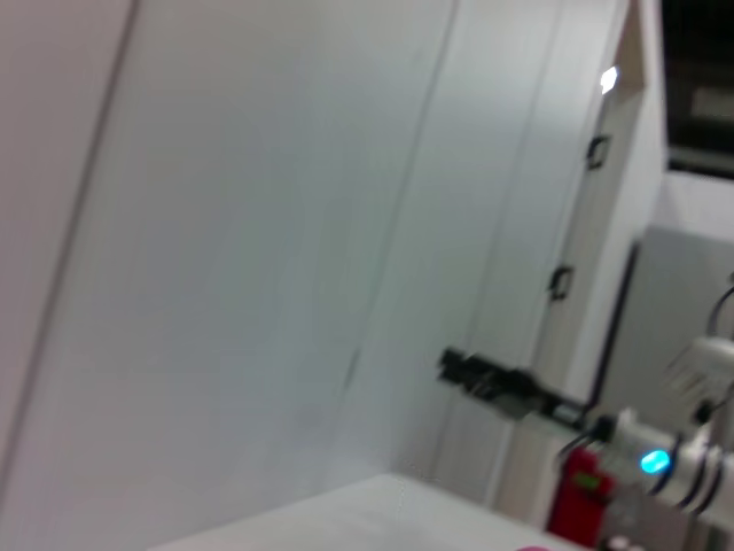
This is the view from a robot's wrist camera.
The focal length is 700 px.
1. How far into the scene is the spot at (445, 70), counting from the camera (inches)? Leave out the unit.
27.2
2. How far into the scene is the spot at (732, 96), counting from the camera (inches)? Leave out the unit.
99.4
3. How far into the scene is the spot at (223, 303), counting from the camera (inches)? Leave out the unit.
18.6
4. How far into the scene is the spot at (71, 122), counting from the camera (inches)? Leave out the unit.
13.2
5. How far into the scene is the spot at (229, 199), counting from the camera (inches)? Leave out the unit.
17.8
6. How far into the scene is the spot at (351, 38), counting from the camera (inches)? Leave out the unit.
20.8
